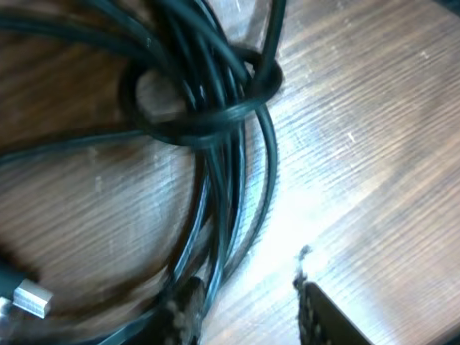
the silver plug at (23, 298) major axis length:
0.014 m
the silver plug at (23, 298) distance from lens:
0.114 m
